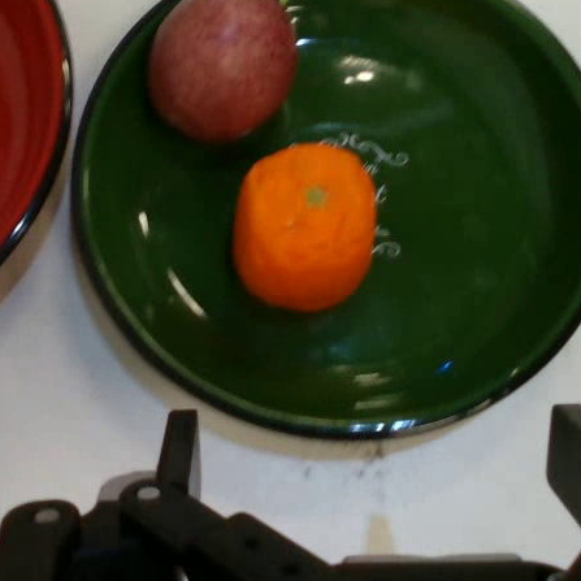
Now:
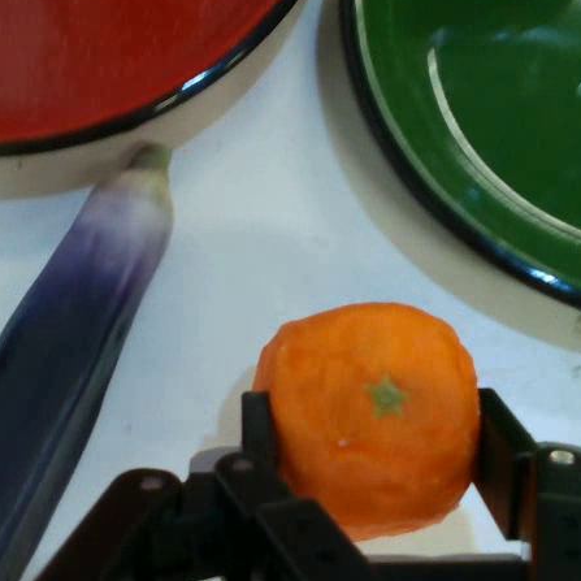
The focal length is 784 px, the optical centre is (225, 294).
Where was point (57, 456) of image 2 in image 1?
out of view
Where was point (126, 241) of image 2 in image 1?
out of view
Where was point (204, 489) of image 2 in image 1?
on the gripper
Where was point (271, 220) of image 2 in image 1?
[51, 389]
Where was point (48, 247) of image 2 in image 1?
out of view
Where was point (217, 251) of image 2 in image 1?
[8, 423]
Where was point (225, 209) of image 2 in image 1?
[11, 386]
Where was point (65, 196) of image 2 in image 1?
out of view
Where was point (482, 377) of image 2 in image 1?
[237, 495]
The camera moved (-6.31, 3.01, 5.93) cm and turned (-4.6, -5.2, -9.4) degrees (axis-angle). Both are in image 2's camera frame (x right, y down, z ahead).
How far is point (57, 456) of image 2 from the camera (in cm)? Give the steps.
In image 1: out of view, so can't triangulate
Depth ≈ 24.0 cm
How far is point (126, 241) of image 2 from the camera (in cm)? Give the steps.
In image 1: out of view, so can't triangulate
Depth ≈ 26.2 cm
